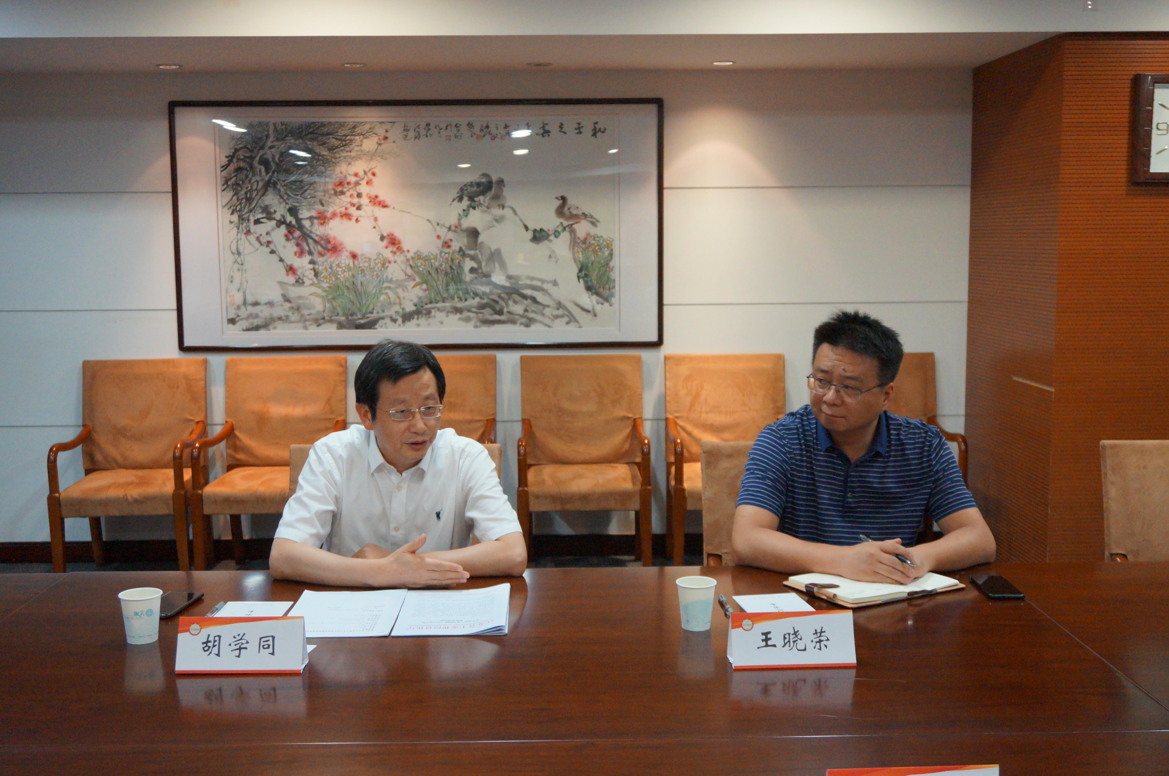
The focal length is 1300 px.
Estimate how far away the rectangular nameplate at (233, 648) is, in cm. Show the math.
Endpoints: (177, 644), (306, 644)
True span ≈ 21.7 cm
Apparent span = 306 - 177 = 129 px
Distance = focal length * true span / apparent span = 1300 * 21.7 / 129 = 218.7 cm
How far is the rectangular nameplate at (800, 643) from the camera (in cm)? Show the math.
Endpoints: (727, 641), (854, 638)
True span ≈ 20.9 cm
Apparent span = sqrt((854 - 727)^2 + (641 - 638)^2) = 127 px
Distance = focal length * true span / apparent span = 1300 * 20.9 / 127 = 213.9 cm
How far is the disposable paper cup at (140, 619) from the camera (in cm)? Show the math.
Endpoints: (139, 587), (139, 644)
True span ≈ 10.1 cm
Apparent span = 644 - 587 = 57 px
Distance = focal length * true span / apparent span = 1300 * 10.1 / 57 = 230.4 cm
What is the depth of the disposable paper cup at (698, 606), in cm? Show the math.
Endpoints: (696, 575), (696, 631)
True span ≈ 10.0 cm
Apparent span = 631 - 575 = 56 px
Distance = focal length * true span / apparent span = 1300 * 10.0 / 56 = 232.1 cm
